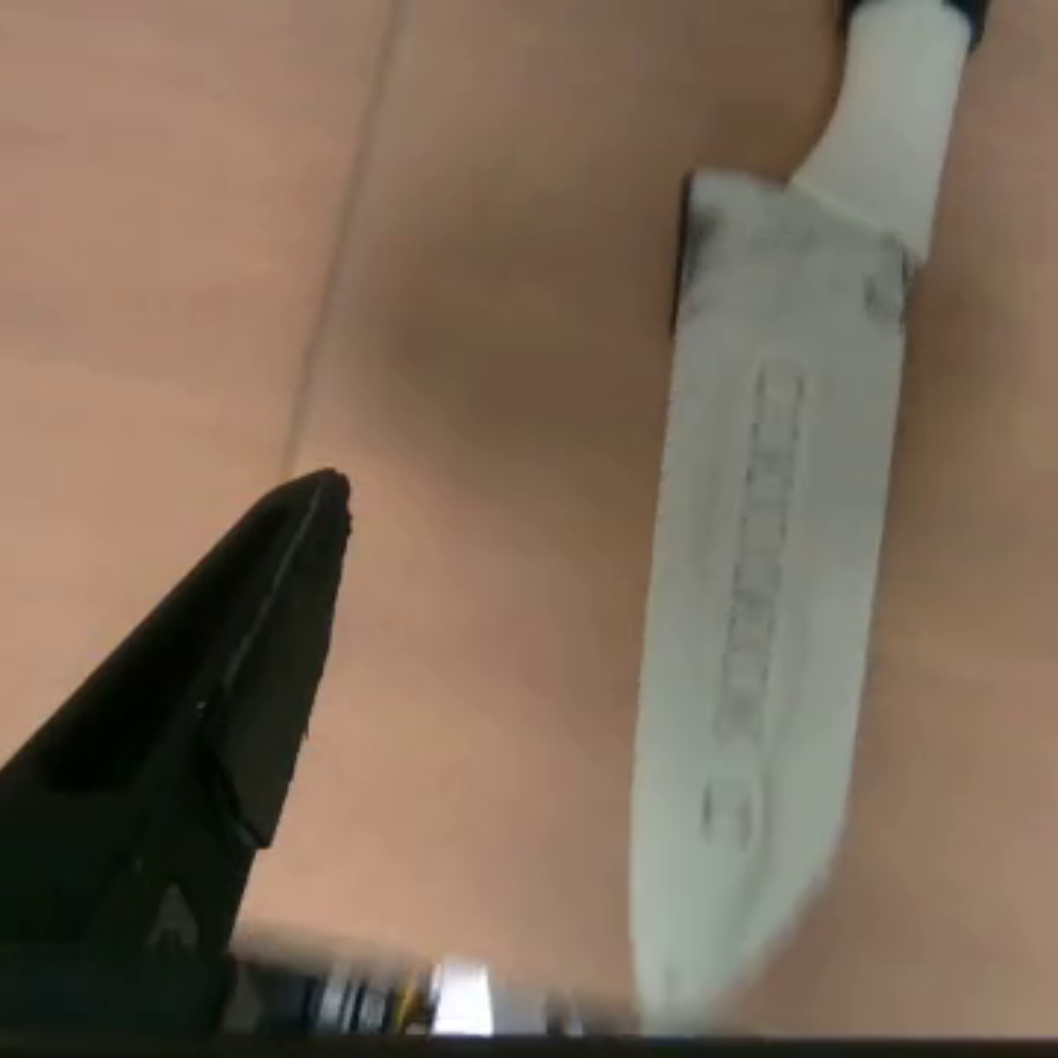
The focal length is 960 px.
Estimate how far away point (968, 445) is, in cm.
18.9
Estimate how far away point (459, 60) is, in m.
0.191
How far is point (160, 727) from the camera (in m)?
0.079
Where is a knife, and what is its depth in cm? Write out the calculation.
Position in the image: (806, 248)
Edges: (663, 485), (883, 524)
Apparent span = sqrt((883 - 663)^2 + (524 - 485)^2) = 223 px
Actual span: about 4.1 cm
Distance from the camera = focal length * actual span / apparent span = 960 * 4.1 / 223 = 17.7 cm
